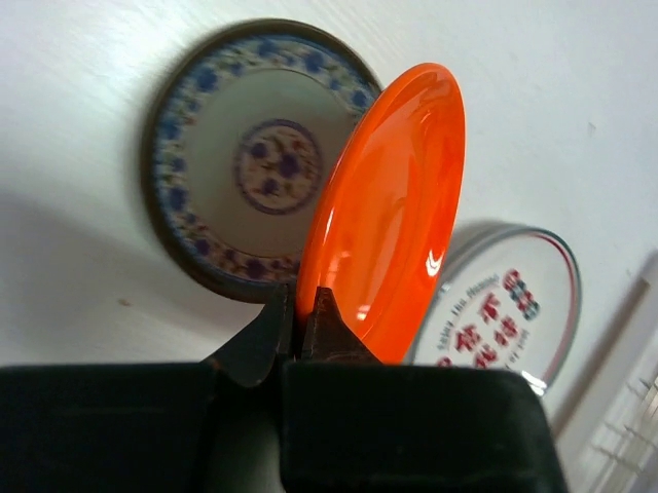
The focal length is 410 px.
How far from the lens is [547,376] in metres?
0.382

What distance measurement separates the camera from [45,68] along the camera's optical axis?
0.582 ft

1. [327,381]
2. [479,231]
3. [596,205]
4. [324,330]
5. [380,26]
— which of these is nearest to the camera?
[327,381]

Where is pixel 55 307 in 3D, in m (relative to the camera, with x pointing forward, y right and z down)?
(0.205, -0.137, 0.029)

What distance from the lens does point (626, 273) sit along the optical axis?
1.516ft

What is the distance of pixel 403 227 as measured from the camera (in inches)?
8.23

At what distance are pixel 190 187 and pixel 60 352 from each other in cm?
11.2

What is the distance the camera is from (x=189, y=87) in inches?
7.49

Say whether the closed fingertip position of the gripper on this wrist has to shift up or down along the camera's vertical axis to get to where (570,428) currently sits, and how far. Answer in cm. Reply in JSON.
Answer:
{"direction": "down", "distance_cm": 19.1}

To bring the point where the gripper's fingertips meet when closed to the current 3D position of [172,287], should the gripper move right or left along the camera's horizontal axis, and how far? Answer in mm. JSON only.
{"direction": "left", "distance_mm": 79}

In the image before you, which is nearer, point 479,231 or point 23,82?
point 23,82

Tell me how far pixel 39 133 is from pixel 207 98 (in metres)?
0.077

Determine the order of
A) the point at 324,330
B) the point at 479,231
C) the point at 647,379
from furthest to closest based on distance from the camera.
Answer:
the point at 647,379 → the point at 479,231 → the point at 324,330

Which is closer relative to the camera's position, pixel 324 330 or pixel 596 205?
pixel 324 330

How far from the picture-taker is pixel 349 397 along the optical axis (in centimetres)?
3.2

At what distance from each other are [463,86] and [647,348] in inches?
14.95

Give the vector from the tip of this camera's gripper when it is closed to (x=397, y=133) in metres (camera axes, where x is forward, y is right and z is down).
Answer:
(0.026, 0.038, -0.068)

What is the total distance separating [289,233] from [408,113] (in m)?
0.103

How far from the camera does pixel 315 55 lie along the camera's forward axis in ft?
0.700

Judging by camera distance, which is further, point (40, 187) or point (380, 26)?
point (380, 26)

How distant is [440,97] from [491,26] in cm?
15.6

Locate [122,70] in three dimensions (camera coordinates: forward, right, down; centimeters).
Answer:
(19.0, -9.5, -8.6)

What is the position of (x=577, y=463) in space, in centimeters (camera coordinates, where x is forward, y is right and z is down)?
(44.6, 28.6, 23.9)

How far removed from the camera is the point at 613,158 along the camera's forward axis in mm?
390

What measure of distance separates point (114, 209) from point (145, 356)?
8.8 centimetres

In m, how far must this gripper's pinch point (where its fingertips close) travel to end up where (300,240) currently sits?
0.101

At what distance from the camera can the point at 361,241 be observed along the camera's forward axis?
18.2 cm
